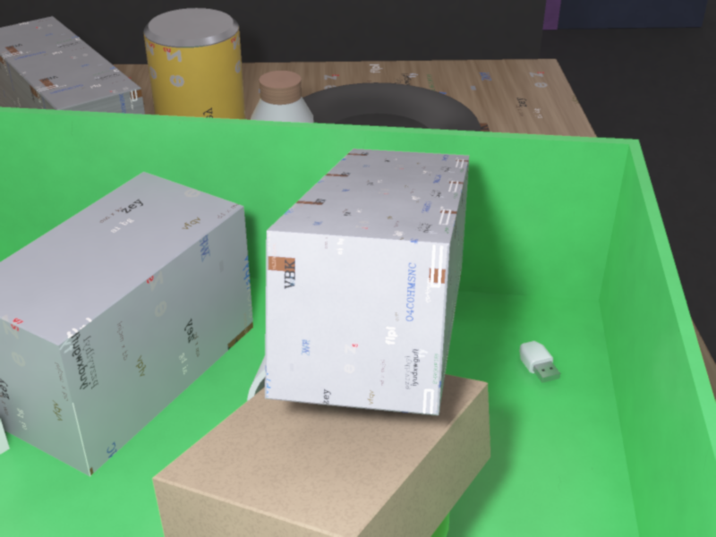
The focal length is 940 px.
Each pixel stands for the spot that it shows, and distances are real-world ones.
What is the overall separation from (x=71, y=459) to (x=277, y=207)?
0.673ft

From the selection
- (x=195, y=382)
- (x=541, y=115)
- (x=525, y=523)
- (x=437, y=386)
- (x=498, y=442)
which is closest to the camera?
(x=437, y=386)

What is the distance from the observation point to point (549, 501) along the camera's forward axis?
48.6 cm

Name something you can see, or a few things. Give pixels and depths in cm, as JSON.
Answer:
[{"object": "plug", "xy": [539, 362], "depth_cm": 56.2}, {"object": "can", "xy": [195, 64], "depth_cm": 71.8}, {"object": "box", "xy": [119, 316], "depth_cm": 47.8}]

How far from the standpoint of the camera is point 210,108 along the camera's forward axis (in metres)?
0.742

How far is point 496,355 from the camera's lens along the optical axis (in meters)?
0.579

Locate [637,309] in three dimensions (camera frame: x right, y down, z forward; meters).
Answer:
(0.150, 0.022, 0.505)

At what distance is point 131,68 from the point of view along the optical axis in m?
0.933

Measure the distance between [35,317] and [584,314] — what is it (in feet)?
1.122

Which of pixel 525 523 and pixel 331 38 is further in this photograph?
pixel 331 38

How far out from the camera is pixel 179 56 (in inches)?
28.09

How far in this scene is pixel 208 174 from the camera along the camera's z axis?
599 mm

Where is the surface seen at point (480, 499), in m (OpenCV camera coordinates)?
(0.063, 0.120, 0.487)

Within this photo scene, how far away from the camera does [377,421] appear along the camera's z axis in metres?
0.384

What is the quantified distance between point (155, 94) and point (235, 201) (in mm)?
188

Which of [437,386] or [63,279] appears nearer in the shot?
[437,386]

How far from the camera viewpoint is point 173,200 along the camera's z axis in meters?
0.549

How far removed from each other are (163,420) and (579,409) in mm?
239
